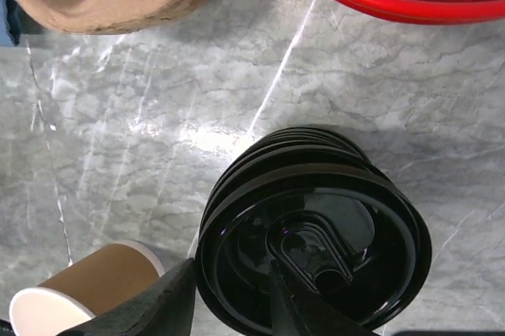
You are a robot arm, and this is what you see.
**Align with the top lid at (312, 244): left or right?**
Right.

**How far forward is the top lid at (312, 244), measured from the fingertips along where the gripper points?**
Roughly 11 mm.

